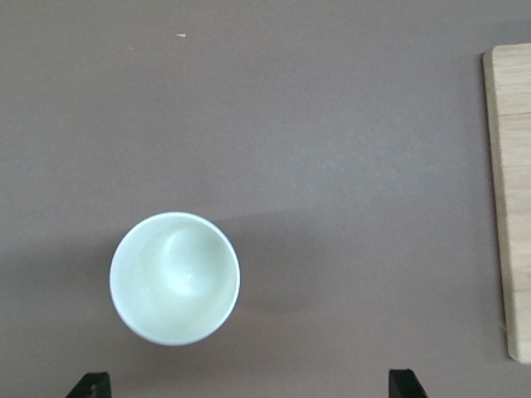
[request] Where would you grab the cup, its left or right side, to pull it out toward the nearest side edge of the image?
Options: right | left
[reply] left
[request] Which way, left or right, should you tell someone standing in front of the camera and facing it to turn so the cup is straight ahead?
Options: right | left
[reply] right
